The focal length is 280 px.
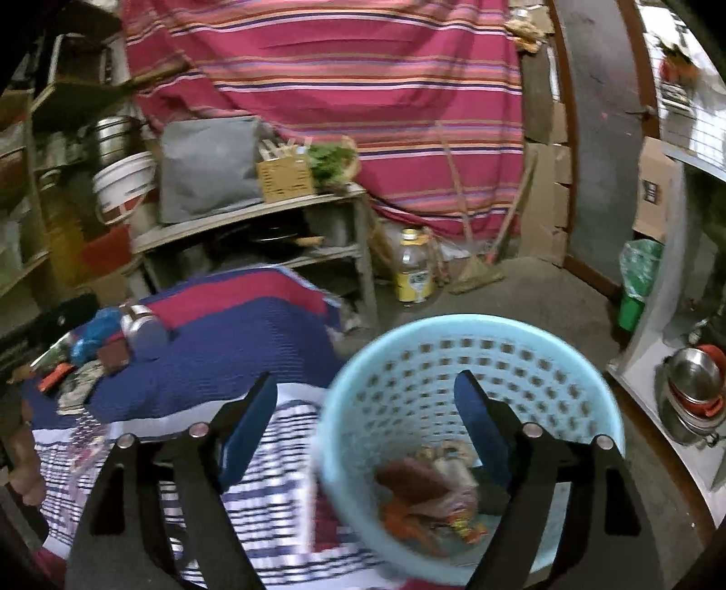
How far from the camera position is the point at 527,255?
146.8 cm

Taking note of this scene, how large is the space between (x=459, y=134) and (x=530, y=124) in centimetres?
46.8

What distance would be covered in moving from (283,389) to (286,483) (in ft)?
0.308

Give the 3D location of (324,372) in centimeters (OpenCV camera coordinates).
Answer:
(-4.2, 7.7, 28.0)

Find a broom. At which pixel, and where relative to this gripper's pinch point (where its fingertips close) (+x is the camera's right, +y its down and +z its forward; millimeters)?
(477, 268), offset (549, -182, 1156)

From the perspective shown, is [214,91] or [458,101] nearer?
[214,91]

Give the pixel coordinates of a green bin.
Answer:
(635,291)

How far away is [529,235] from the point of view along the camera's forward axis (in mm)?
1401

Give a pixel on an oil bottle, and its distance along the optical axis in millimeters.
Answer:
(413, 272), 1099 millimeters

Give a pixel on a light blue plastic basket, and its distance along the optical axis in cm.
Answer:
(490, 350), 28.2 cm

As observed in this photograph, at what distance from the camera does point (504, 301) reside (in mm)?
1158

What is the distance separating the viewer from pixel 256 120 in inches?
26.87

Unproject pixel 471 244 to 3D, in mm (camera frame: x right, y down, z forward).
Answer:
(546, -272, 1335)

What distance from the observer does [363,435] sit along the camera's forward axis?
244 mm

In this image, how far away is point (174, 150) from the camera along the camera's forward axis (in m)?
0.669

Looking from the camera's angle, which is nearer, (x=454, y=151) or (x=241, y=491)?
(x=241, y=491)

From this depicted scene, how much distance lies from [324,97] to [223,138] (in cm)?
47.5

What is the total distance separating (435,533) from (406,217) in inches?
47.78

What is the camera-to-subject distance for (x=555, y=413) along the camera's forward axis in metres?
0.227

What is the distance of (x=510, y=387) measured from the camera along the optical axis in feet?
0.923

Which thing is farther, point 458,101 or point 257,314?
point 458,101
